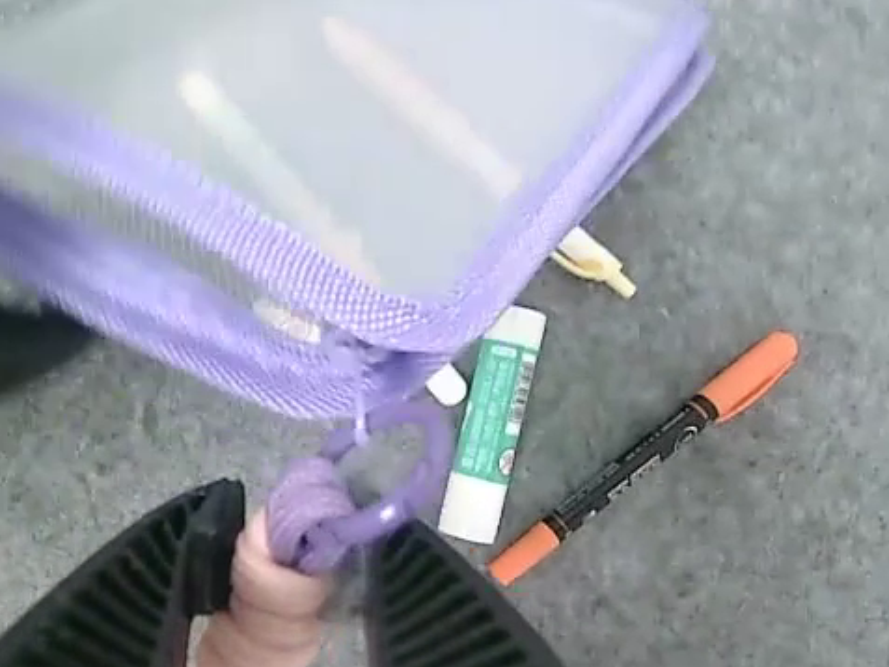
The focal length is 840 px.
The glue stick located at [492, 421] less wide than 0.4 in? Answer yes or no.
No
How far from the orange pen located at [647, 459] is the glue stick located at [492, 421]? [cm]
6 cm
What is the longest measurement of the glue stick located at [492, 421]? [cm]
8 cm
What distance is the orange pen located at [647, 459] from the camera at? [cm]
30 cm
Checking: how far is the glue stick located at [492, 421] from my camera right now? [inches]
12 in
